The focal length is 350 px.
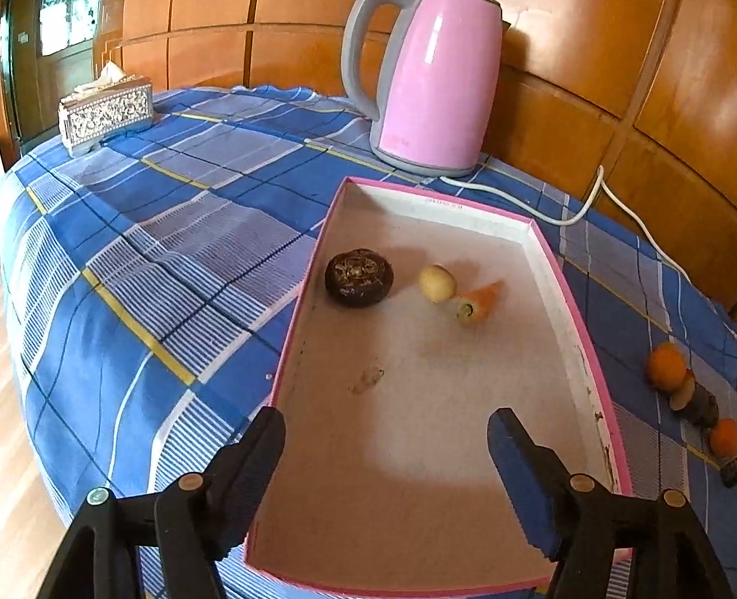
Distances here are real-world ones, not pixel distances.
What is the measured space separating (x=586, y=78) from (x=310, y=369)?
53.6 centimetres

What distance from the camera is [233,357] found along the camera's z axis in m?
0.183

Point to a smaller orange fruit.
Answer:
(725, 436)

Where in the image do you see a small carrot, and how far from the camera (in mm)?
(478, 302), 216 mm

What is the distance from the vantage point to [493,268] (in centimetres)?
27.7

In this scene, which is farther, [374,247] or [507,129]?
[507,129]

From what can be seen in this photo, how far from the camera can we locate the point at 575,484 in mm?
65

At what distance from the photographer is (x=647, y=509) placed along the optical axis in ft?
0.170

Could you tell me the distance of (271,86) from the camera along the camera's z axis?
2.093 feet

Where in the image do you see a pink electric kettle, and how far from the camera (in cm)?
(433, 78), 31.5 cm

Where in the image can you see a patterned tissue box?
(106,112)

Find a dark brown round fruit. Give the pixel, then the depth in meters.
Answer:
[358,278], 0.212 meters

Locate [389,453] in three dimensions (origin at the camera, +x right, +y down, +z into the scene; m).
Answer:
(0.010, 0.075, 0.158)

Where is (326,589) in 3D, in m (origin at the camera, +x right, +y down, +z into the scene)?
(-0.016, 0.098, 0.087)

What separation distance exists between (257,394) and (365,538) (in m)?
0.089

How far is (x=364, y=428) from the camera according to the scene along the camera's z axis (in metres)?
0.166

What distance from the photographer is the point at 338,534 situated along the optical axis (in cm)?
12.6

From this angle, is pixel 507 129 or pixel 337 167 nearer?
pixel 337 167

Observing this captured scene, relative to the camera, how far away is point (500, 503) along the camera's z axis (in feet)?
0.469

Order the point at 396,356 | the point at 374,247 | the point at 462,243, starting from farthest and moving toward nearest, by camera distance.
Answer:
1. the point at 462,243
2. the point at 374,247
3. the point at 396,356

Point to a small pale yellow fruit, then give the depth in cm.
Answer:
[437, 282], 22.4 cm

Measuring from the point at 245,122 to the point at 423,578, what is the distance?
0.572 m

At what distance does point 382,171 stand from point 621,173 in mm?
378
